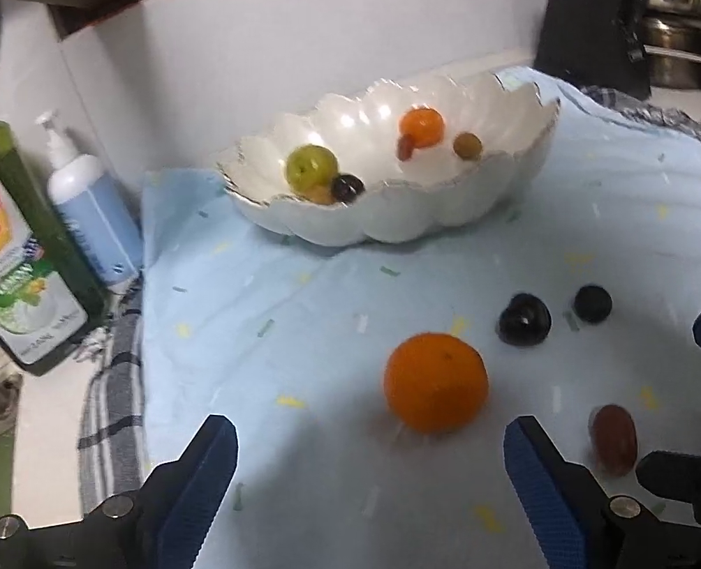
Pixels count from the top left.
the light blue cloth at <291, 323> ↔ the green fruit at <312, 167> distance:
15.9 cm
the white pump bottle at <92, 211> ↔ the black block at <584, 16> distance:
59.6 cm
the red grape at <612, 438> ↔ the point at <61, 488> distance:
30.4 cm
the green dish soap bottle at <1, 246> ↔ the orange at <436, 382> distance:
32.3 cm
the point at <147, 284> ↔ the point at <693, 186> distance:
47.5 cm
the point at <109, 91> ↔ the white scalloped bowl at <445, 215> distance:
33.5 cm
